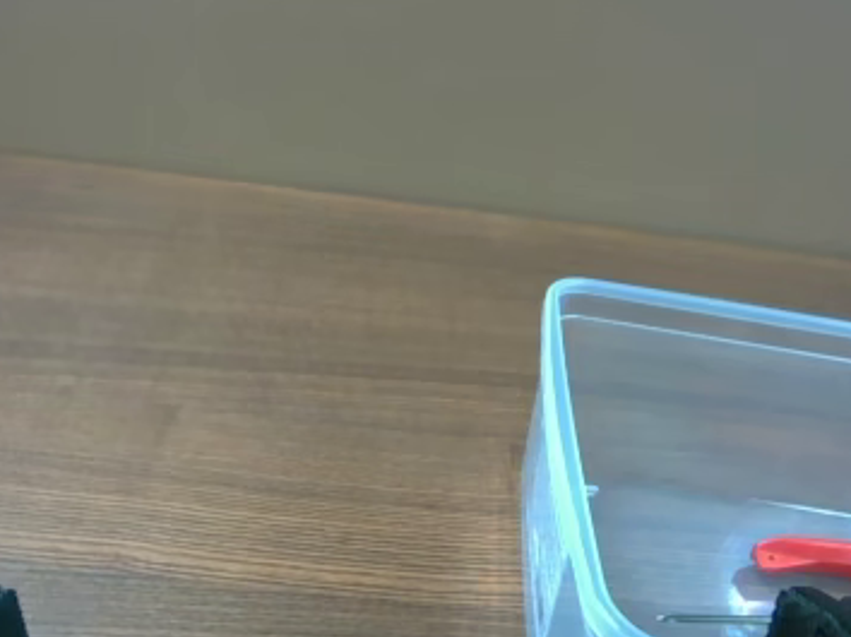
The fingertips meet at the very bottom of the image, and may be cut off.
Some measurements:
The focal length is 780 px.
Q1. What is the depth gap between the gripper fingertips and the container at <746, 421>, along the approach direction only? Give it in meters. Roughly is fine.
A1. roughly 0.23 m

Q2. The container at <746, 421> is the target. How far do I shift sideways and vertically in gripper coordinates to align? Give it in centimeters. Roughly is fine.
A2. right 15 cm, then down 11 cm

